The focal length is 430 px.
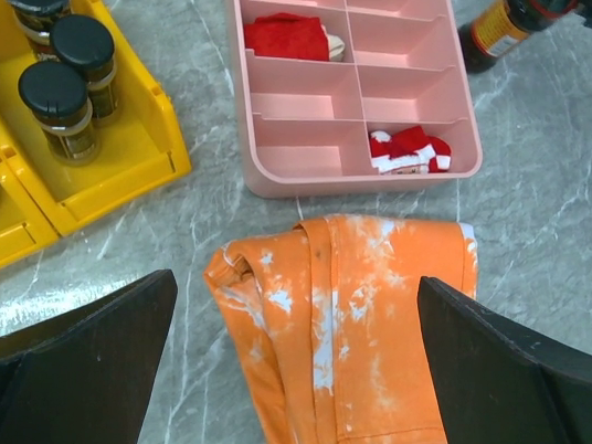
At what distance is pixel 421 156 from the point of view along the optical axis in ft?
1.426

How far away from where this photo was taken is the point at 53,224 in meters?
0.339

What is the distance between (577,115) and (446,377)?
0.645 m

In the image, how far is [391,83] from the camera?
1.538ft

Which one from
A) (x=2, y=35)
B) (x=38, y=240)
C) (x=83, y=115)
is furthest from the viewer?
(x=2, y=35)

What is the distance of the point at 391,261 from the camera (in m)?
0.422

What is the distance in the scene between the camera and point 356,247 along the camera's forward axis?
0.414 m

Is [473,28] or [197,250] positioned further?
[473,28]

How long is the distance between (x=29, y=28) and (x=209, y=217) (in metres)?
0.200

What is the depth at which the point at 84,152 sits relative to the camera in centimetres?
37.2

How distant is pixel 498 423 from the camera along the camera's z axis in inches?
3.24

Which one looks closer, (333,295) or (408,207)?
(333,295)

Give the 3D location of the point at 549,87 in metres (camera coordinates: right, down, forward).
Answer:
(0.362, -0.192, 0.602)

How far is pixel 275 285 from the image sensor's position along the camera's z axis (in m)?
0.367

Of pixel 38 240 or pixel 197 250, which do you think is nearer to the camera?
pixel 38 240

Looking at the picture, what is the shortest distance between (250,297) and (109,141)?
7.57 inches

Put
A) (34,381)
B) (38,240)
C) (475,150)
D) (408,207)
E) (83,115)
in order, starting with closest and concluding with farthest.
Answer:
(34,381)
(83,115)
(38,240)
(475,150)
(408,207)

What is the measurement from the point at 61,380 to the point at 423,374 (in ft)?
1.281

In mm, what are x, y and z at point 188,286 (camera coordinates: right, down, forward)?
(-98, 59, 399)

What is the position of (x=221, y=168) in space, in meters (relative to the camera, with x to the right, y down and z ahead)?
(-0.073, -0.053, 0.432)

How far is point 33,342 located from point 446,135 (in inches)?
17.62

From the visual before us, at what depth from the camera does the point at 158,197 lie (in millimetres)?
408

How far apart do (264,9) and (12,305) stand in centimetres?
34.3
